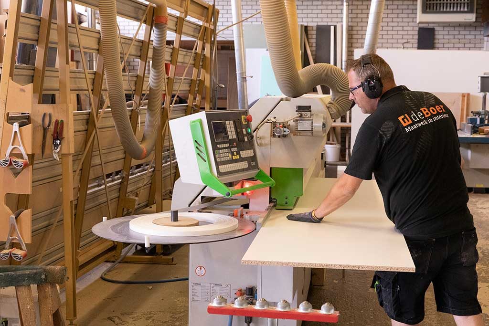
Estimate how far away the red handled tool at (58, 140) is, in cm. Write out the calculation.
Edges: (58, 119), (56, 160)
Actual size across the view ~ 20.3 cm
Size in the image = sqrt((58 - 56)**2 + (160 - 119)**2) = 41 px
Focal length ~ 540 px
Depth = focal length * actual size / size in the image = 540 * 20.3 / 41 = 267.4 cm
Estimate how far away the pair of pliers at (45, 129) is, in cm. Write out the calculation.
Edges: (44, 112), (44, 155)
Actual size across the view ~ 21.1 cm
Size in the image = 155 - 112 = 43 px
Depth = focal length * actual size / size in the image = 540 * 21.1 / 43 = 265.0 cm
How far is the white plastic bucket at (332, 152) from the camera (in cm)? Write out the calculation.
Edges: (332, 143), (332, 162)
Actual size across the view ~ 33.3 cm
Size in the image = 162 - 143 = 19 px
Depth = focal length * actual size / size in the image = 540 * 33.3 / 19 = 946.4 cm
